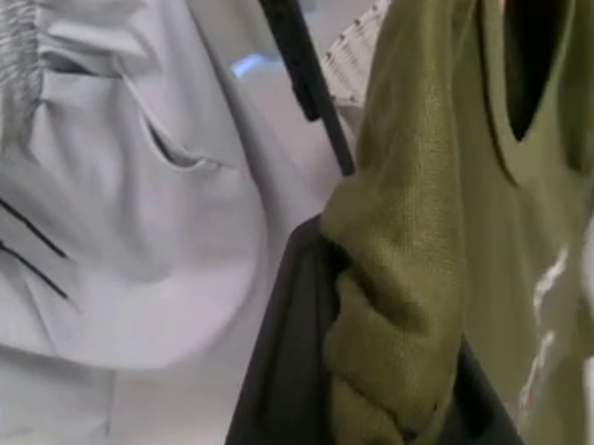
depth of the point at (164, 423) relative to the point at (113, 278), how much more
A rough figure will do. Write numbers in words.
=> sixty-three centimetres
How far back is the point at (184, 411) relative to the point at (25, 337), as seen by the camera? A rough figure will do. Write numbers in words.
=> sixty-five centimetres
Does the point at (87, 135) fall at a range of less than 100 centimetres from the camera?
=> yes
is the camera less than 30 centimetres away from the point at (31, 242)
=> no
Find the distance between the point at (87, 135) and the point at (184, 411). A rough figure will do. Write numbers in words.
=> eighty-nine centimetres
